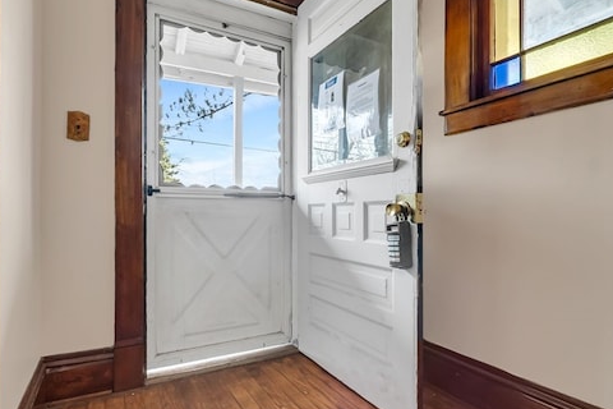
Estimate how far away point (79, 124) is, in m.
1.49
